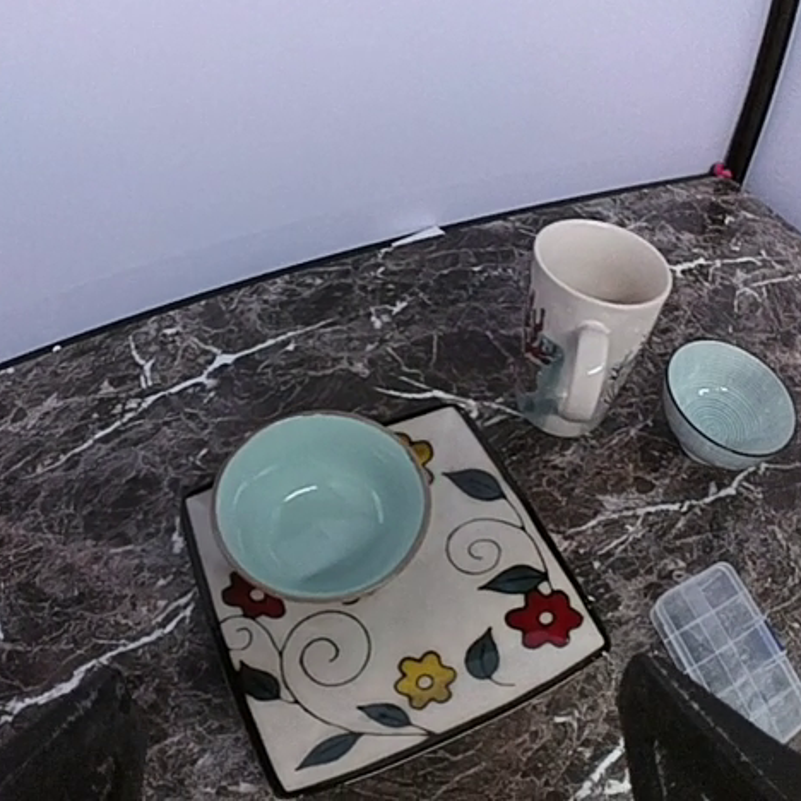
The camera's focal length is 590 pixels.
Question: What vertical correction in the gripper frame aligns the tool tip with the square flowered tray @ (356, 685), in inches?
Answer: down 7

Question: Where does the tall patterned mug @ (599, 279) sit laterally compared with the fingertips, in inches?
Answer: right 6

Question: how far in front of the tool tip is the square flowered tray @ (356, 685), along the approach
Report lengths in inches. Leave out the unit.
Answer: 6

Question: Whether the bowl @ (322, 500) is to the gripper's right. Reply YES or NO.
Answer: NO

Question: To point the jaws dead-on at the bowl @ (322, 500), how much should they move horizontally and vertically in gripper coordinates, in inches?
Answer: left 1, then down 5

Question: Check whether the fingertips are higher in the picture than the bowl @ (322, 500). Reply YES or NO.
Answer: NO

